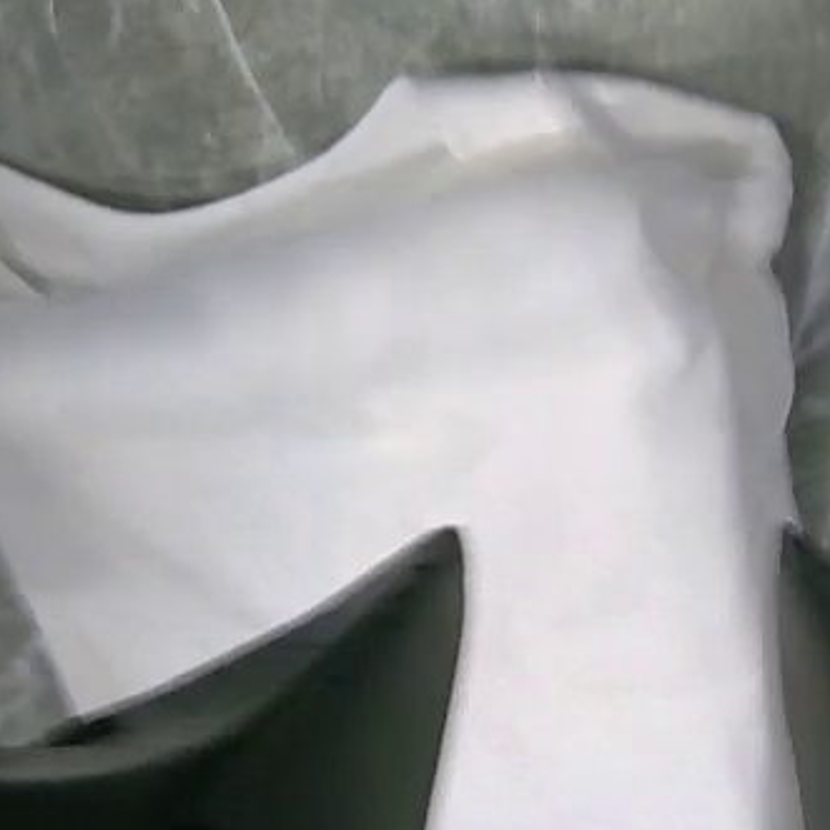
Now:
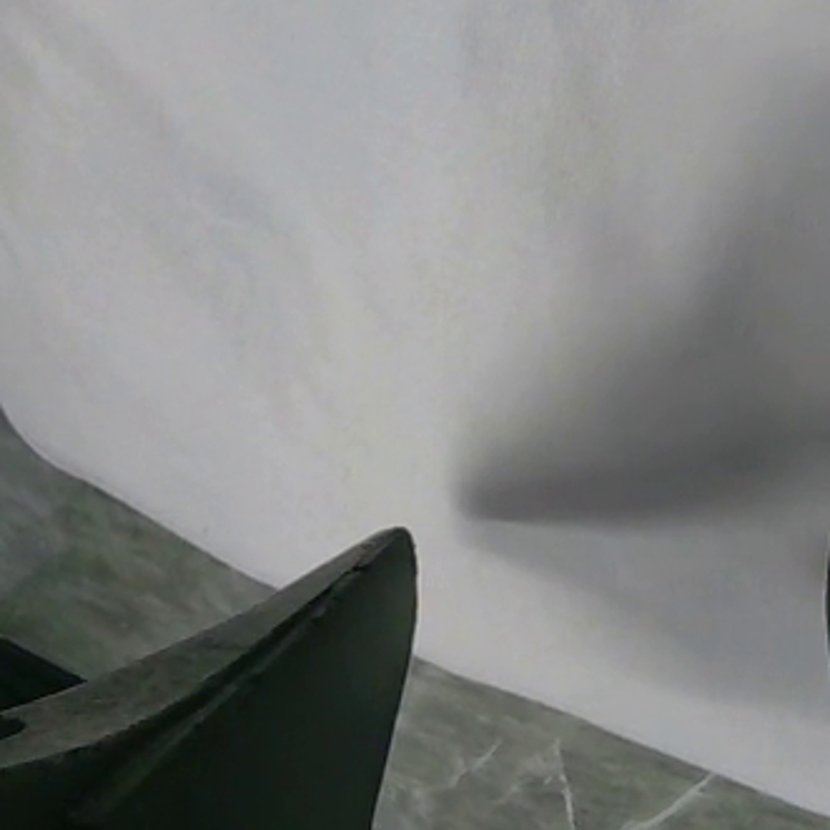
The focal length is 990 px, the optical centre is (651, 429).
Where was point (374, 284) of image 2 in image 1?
hidden
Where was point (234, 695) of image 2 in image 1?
on the gripper
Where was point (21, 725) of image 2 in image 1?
on the gripper
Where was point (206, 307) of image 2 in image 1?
hidden
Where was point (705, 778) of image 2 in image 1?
out of view
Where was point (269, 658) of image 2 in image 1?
on the gripper
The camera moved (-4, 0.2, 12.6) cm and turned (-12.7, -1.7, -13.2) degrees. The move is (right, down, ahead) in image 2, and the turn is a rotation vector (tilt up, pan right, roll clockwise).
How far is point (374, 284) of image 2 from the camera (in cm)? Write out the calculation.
Match in image 1: hidden, so can't triangulate
Depth ≈ 16.8 cm
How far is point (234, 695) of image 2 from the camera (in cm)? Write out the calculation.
Match in image 1: it moves with the camera, so can't triangulate
Depth ≈ 8.6 cm
